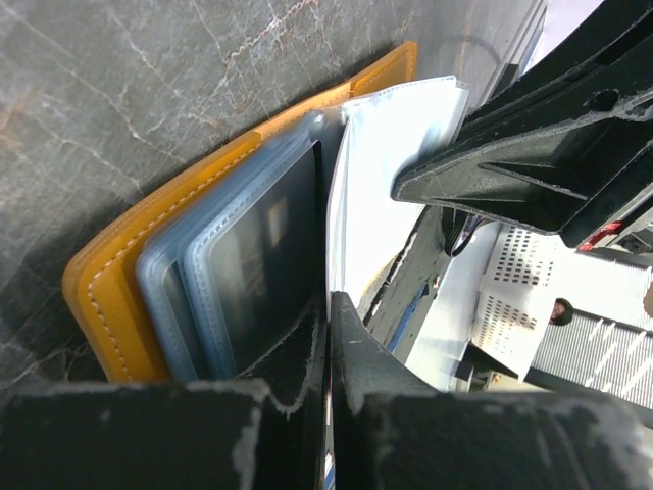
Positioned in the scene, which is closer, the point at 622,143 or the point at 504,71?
the point at 622,143

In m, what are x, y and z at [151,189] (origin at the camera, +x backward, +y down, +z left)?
(-0.088, -0.011, 0.035)

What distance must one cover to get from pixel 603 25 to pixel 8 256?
0.194 m

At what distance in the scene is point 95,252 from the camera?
0.072 m

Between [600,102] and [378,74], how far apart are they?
3.07 inches

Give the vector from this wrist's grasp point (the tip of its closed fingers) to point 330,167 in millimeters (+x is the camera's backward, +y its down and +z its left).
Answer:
(10, -43, 0)

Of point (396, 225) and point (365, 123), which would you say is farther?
point (396, 225)

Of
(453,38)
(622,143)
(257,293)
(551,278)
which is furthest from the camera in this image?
(551,278)

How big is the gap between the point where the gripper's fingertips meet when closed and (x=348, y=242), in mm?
29

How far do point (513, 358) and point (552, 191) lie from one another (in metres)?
0.644

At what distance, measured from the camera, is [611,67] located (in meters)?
0.149

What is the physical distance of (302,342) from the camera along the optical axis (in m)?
0.098

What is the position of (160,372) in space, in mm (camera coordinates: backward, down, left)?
(-91, 26, 34)

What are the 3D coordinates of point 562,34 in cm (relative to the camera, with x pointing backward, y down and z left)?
(-56.6, -27.5, -30.8)

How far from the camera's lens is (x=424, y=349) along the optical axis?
1.368 feet

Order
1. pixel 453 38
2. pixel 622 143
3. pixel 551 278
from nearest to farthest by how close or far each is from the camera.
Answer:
pixel 622 143 → pixel 453 38 → pixel 551 278

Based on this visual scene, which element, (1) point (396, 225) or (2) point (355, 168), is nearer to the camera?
(2) point (355, 168)

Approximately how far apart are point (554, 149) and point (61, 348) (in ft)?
0.578

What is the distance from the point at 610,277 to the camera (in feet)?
12.214

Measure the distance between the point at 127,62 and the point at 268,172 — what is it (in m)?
0.037

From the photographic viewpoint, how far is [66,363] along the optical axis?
0.081 metres

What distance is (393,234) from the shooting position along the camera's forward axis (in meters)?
0.198

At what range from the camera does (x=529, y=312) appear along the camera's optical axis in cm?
64.7

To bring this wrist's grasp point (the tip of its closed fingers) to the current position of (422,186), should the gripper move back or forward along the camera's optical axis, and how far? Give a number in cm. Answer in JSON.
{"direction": "forward", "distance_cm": 2.8}

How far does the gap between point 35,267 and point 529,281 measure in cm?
68.1

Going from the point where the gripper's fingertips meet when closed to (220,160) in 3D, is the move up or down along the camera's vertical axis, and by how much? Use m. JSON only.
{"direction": "up", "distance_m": 0.037}

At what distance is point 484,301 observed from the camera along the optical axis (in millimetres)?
711
